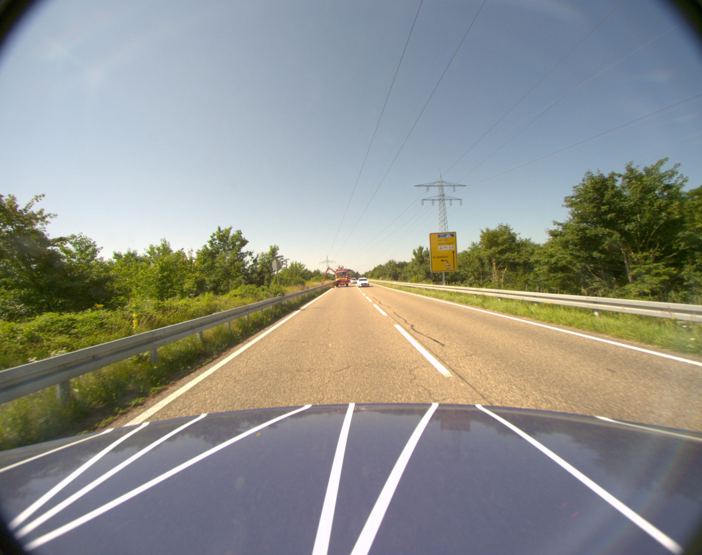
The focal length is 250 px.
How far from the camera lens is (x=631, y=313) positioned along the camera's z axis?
217 inches

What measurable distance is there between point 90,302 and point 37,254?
7.41ft

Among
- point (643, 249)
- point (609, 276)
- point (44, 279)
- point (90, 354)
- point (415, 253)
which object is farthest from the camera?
point (415, 253)

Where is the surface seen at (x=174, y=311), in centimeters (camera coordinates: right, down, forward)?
(-735, 130, 1020)

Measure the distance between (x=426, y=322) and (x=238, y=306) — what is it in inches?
435

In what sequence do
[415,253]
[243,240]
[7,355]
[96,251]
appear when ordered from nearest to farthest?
[7,355] → [96,251] → [243,240] → [415,253]

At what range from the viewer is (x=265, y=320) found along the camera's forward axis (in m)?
9.15

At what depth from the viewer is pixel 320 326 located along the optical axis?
8740 millimetres

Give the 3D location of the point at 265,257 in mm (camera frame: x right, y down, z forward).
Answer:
(-12144, -3190, 34378)

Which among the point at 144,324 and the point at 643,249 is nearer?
the point at 144,324

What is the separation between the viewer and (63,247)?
10113 millimetres

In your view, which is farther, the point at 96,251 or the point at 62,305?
the point at 96,251

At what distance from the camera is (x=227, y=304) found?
44.5 feet

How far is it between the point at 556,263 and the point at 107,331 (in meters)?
20.5

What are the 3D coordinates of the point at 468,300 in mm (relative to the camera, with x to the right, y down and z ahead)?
(5788, 1010, 12296)

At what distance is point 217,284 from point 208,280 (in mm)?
1118

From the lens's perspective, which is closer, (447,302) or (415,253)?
(447,302)

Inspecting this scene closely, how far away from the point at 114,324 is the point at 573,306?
13.4m

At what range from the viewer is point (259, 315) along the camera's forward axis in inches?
383

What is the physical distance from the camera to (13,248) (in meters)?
8.40

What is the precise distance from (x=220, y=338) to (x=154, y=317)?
4.19m

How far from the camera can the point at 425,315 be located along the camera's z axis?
1008cm

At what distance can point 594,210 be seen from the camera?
38.3ft
